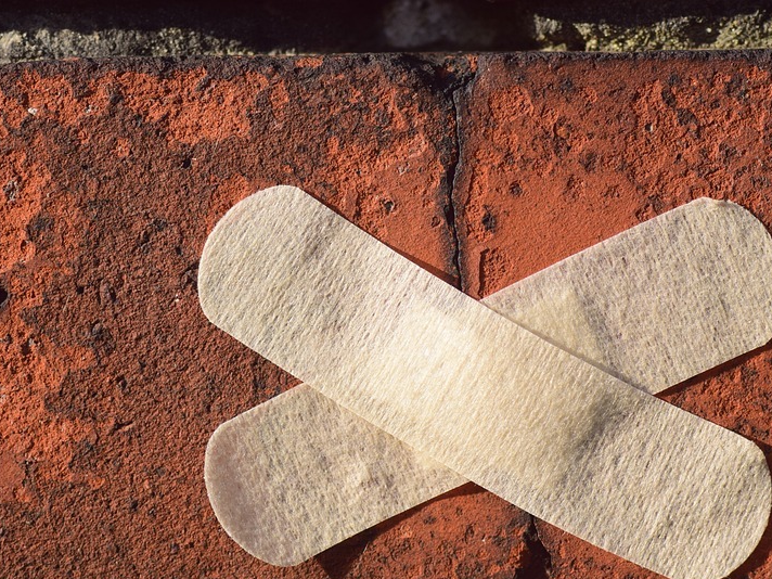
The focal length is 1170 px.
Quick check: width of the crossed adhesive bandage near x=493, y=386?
2.2cm.
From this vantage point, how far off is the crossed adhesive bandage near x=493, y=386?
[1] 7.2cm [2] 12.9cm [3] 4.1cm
2
